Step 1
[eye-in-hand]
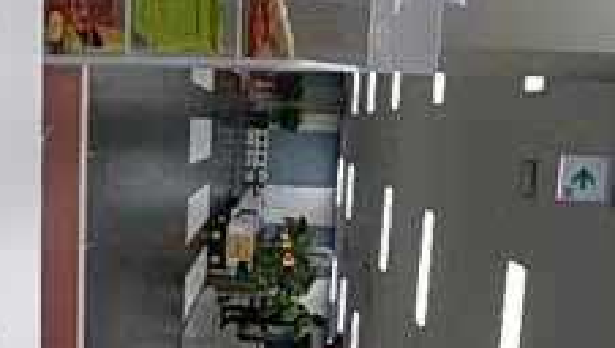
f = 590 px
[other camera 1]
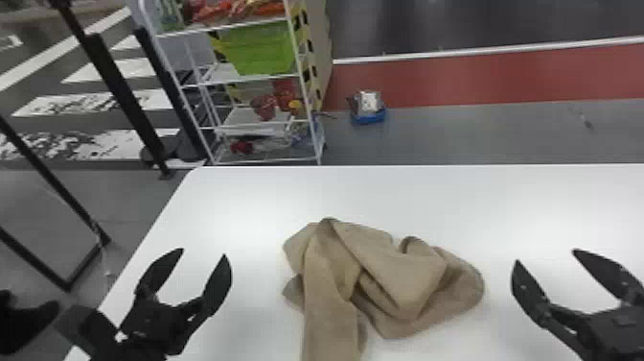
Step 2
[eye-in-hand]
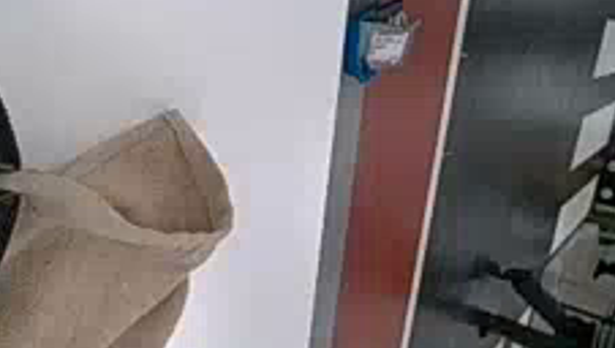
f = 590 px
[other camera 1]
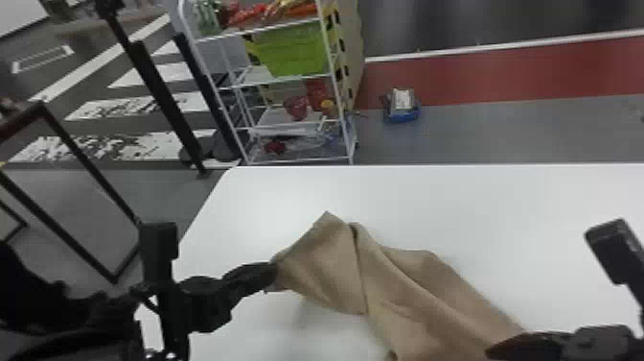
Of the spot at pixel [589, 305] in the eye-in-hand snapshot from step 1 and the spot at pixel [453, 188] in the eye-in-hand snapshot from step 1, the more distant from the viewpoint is the spot at pixel [453, 188] in the eye-in-hand snapshot from step 1.
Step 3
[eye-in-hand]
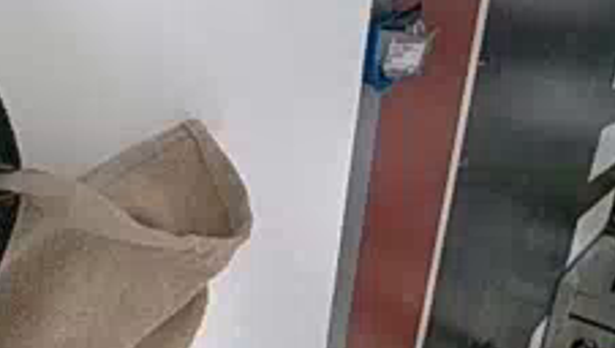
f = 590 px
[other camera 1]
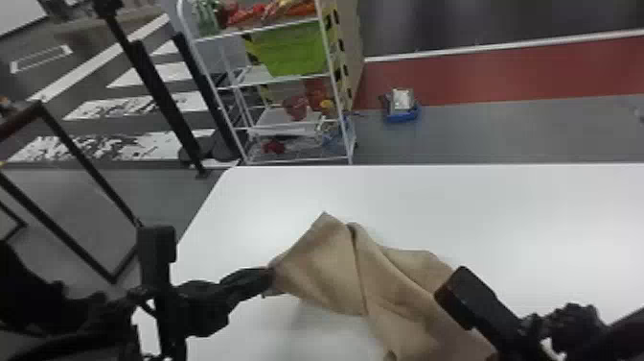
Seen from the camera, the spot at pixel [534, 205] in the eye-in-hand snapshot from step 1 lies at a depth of 4.11 m.
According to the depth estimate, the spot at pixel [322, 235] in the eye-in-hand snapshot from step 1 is 9.16 m from the camera.
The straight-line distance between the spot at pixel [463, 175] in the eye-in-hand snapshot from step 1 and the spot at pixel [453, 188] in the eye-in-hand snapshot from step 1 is 0.31 m.
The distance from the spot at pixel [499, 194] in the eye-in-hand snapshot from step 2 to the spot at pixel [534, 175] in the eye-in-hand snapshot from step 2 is 0.86 m.
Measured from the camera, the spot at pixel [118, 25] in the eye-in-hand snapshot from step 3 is 0.31 m away.
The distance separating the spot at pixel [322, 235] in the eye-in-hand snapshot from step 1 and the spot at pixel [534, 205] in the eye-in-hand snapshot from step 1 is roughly 5.26 m.
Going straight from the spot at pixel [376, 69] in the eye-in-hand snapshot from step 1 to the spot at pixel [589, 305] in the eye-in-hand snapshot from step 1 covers 2.37 m.
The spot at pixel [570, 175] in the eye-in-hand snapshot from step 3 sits 5.31 m from the camera.
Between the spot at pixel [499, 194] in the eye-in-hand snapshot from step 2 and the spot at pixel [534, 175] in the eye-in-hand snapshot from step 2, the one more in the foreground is the spot at pixel [499, 194] in the eye-in-hand snapshot from step 2.
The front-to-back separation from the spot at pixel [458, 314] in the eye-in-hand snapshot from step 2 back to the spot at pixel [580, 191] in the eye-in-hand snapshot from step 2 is 2.82 m.
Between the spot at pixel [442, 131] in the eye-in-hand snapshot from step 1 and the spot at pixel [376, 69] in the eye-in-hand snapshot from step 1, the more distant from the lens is the spot at pixel [442, 131] in the eye-in-hand snapshot from step 1.
